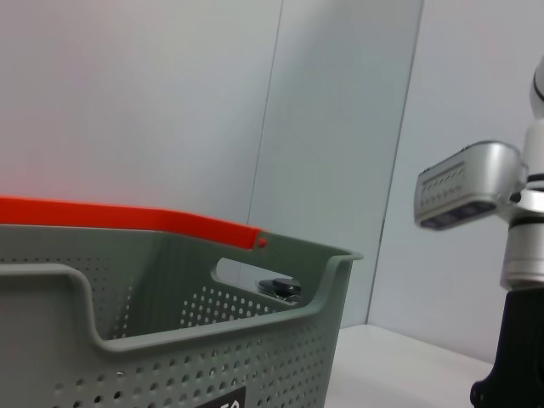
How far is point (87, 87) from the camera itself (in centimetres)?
49.9

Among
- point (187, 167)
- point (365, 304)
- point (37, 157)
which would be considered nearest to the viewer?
point (37, 157)

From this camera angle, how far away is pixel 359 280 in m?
0.965

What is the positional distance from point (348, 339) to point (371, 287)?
153 millimetres

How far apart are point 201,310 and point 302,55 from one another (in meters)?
0.387

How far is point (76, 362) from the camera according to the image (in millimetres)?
227

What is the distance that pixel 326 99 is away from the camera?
2.581 ft

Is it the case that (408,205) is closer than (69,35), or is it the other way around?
(69,35)

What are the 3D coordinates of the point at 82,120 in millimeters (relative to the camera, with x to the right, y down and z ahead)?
(-177, -84, 501)

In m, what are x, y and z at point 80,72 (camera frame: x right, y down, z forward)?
(-0.175, -0.127, 0.492)

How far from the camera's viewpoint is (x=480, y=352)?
897 millimetres

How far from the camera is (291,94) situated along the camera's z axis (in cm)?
72.2

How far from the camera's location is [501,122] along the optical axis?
0.879m

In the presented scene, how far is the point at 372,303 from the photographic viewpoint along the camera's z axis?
3.308 feet

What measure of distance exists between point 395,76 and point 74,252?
2.160ft

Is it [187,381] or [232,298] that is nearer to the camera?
[187,381]

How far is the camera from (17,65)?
0.448 metres

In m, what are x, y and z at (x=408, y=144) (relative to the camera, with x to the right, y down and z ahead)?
(0.264, -0.119, 0.968)

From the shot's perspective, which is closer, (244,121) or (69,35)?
(69,35)

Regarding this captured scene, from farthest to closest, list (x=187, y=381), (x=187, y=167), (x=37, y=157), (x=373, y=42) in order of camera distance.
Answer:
(x=373, y=42), (x=187, y=167), (x=37, y=157), (x=187, y=381)

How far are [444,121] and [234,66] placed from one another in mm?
466

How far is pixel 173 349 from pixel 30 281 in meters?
0.087

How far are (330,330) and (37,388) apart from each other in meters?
0.239
